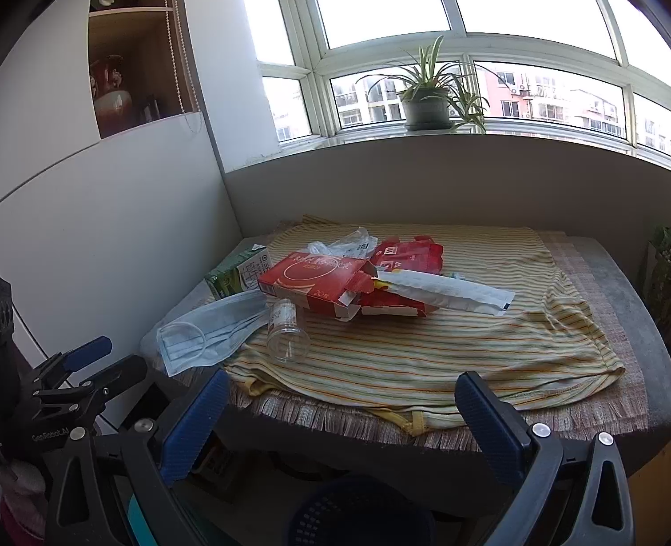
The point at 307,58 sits 108.0 centimeters from the camera.
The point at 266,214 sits 71.1 centimeters from the camera.
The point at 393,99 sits 112.2 centimeters from the camera.
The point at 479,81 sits 92.2 centimeters from the camera.
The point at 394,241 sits 41.8 centimeters from the camera.
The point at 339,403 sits 23.0 centimeters from the camera.
